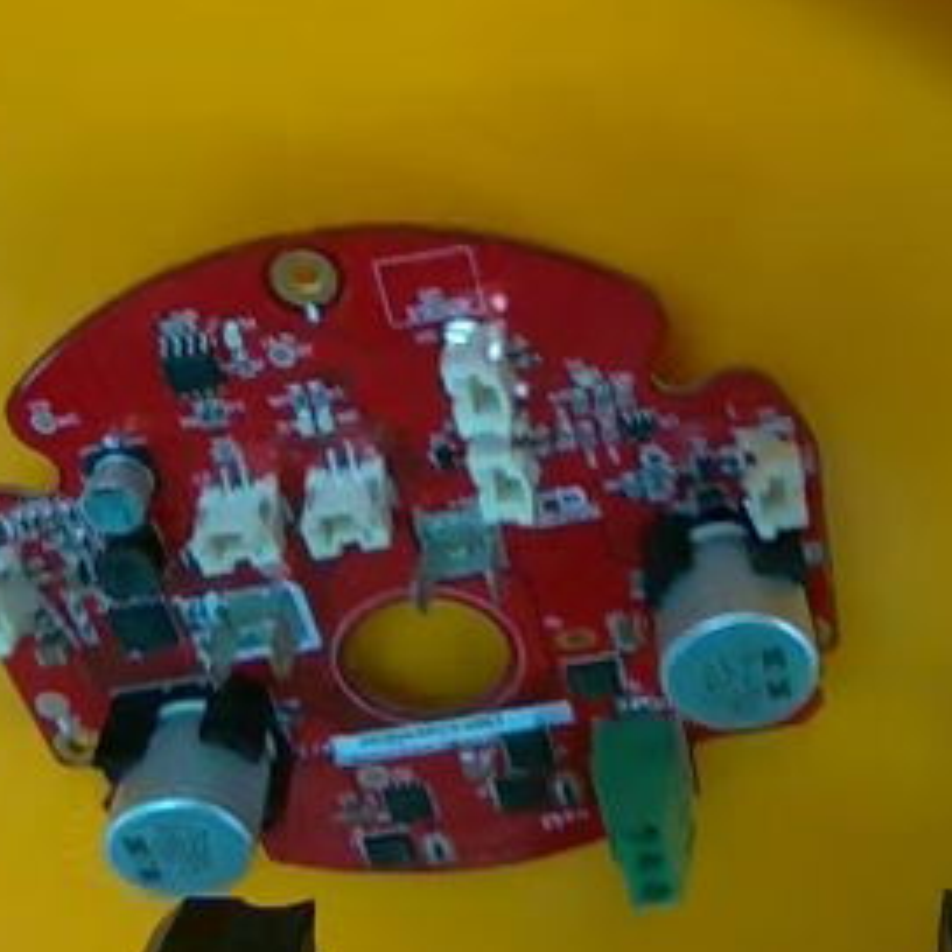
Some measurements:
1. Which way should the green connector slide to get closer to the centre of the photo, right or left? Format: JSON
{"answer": "left"}
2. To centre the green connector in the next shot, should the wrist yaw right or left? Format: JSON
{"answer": "right"}
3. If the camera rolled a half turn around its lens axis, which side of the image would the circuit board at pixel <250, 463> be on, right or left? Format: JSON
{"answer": "right"}
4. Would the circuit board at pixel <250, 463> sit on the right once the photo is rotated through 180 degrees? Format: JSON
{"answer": "yes"}
